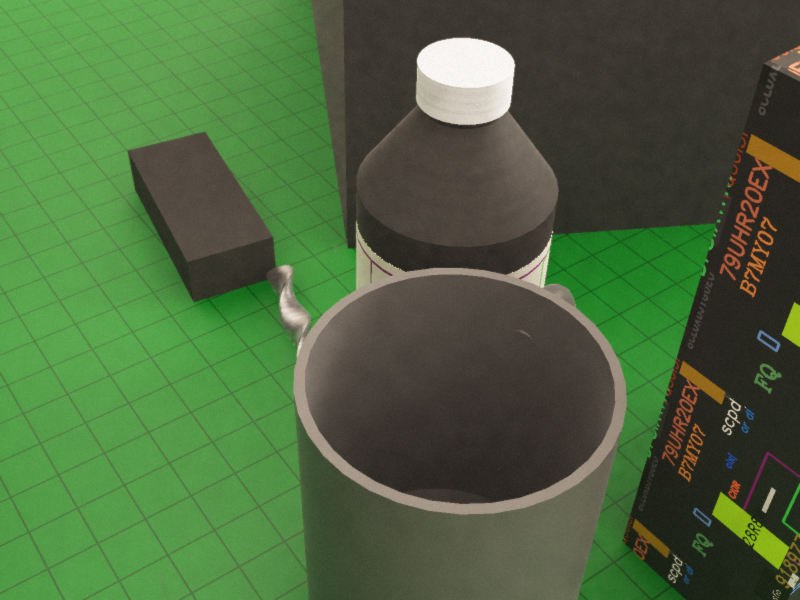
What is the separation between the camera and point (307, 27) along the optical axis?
63.9 centimetres

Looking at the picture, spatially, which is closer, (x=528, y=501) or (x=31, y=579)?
(x=528, y=501)

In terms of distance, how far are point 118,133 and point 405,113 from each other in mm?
191

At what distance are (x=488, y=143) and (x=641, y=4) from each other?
0.454ft

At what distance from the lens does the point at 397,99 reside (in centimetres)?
43.1

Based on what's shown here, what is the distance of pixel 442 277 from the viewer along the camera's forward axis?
30.6 cm

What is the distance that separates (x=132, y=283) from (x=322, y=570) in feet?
0.693

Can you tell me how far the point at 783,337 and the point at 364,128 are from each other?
224 mm

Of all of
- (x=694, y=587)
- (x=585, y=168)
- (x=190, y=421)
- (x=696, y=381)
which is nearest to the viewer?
(x=696, y=381)

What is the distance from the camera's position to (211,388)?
416 millimetres

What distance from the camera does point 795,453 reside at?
27.9 centimetres

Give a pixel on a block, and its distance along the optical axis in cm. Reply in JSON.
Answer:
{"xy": [202, 216], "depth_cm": 46.0}

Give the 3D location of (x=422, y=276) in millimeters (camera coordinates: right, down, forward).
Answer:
(7, -7, 304)

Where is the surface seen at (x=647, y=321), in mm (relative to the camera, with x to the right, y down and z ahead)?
(109, 9, 450)

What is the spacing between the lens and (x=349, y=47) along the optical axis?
41.1 cm

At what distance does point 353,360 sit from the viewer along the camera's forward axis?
312 mm

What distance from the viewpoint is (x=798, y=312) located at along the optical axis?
0.257 meters
